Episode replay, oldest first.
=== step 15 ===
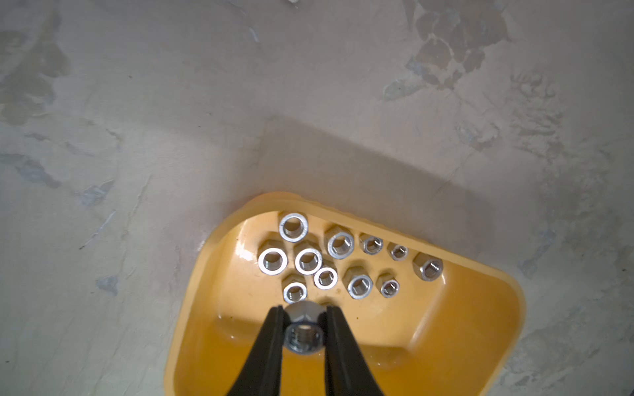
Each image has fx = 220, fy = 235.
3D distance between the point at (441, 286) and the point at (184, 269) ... 9.7 inches.
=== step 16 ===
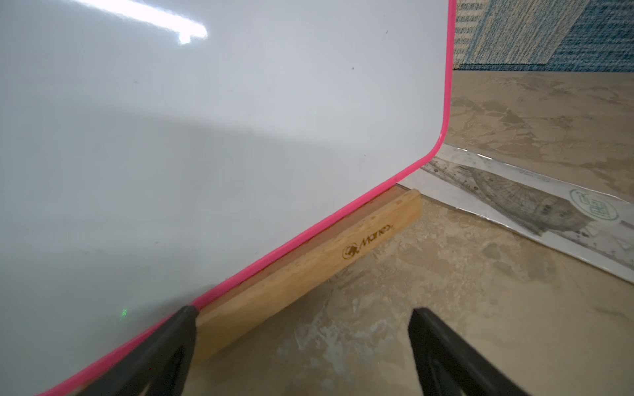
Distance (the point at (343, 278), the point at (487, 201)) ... 5.6 inches.
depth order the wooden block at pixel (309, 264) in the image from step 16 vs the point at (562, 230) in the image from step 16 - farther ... The point at (562, 230) in the image from step 16.
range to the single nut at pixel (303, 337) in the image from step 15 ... 3.5 inches.
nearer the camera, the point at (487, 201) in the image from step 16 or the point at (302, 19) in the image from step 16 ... The point at (302, 19) in the image from step 16.
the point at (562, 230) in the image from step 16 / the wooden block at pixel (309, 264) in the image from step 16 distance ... 8.2 inches.
